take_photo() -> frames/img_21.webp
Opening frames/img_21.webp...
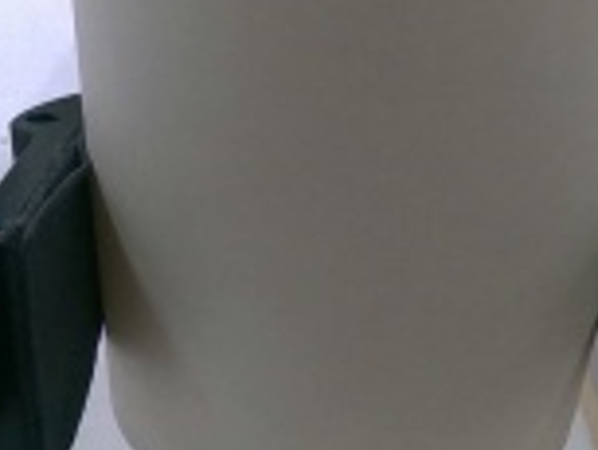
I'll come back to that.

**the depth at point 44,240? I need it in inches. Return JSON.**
{"answer_in": 3.1}

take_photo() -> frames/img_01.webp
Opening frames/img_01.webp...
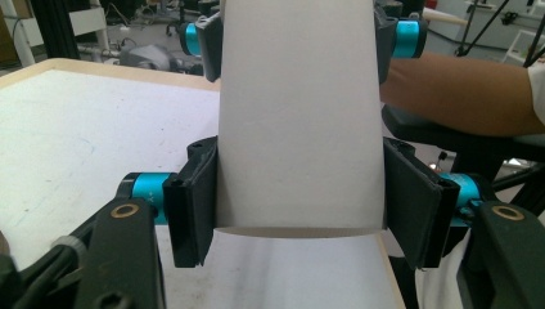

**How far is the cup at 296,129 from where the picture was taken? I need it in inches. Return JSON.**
{"answer_in": 3.4}

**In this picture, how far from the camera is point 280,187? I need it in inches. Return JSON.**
{"answer_in": 3.3}

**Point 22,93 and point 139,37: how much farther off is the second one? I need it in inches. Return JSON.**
{"answer_in": 99.4}

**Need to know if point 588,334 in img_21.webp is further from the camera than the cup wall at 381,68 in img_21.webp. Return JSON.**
{"answer": true}

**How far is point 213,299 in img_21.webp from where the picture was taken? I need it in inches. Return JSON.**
{"answer_in": 3.2}

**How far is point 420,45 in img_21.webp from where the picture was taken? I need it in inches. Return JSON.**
{"answer_in": 2.6}

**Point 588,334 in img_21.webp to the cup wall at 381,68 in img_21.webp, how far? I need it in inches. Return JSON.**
{"answer_in": 1.8}

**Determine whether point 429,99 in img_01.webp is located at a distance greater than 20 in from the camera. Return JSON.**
{"answer": false}

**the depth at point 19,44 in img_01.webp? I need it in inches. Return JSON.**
{"answer_in": 66.3}

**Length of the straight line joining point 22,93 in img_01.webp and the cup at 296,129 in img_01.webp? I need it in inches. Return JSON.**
{"answer_in": 19.3}

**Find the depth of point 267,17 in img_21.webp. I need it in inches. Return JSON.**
{"answer_in": 2.5}

